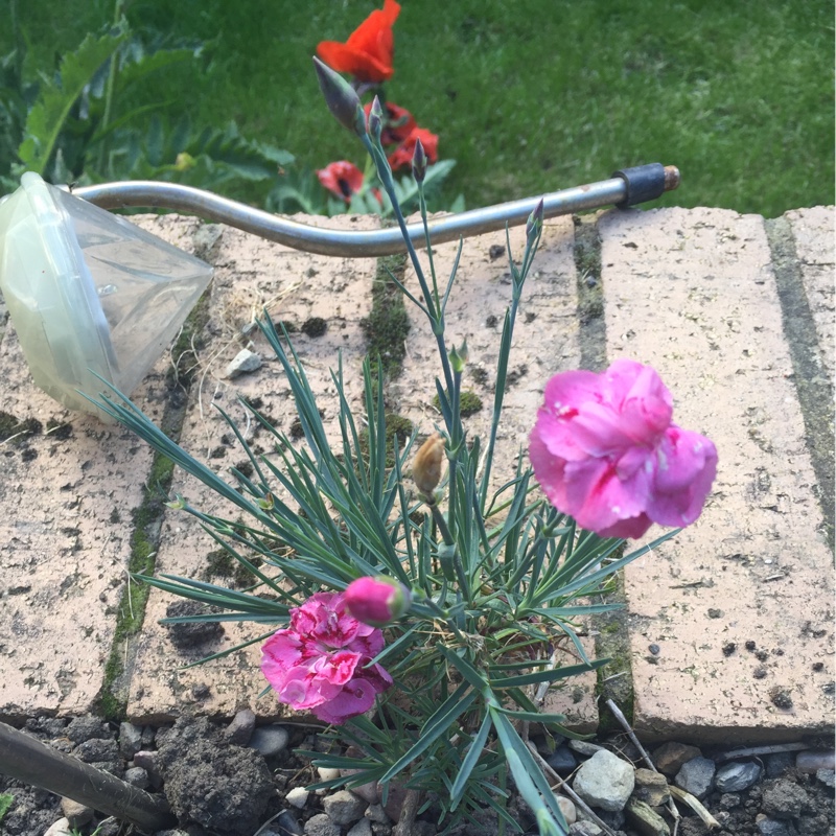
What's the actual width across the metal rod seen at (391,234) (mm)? 11 mm
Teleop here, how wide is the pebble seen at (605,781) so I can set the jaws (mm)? 22 mm
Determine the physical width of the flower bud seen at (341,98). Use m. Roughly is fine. 0.01 m
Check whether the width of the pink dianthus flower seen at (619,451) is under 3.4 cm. no
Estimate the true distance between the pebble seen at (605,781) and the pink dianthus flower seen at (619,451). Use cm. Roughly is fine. 17 cm
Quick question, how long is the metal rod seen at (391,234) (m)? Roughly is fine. 0.27 m
